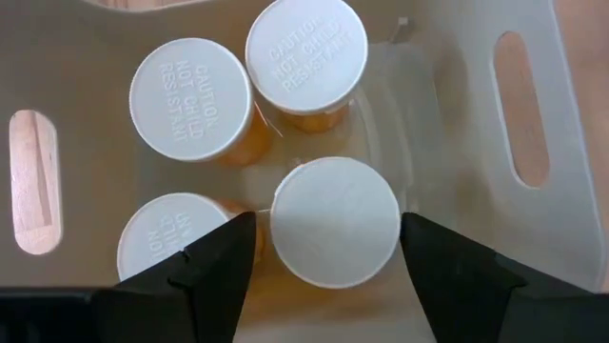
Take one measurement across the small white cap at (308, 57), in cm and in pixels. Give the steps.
Actual span ≈ 4.1 cm
Edges: (245, 57), (366, 57)
Apparent span = 366 − 245 = 121 px
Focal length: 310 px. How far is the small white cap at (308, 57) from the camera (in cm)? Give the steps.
Depth = focal length × actual span / apparent span = 310 × 4.1 / 121 = 10.5 cm
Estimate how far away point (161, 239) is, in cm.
9.8
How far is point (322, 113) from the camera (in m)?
0.112
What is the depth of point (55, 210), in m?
0.177
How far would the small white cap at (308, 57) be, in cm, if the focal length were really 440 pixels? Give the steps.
Depth = focal length × actual span / apparent span = 440 × 4.1 / 121 = 14.9 cm
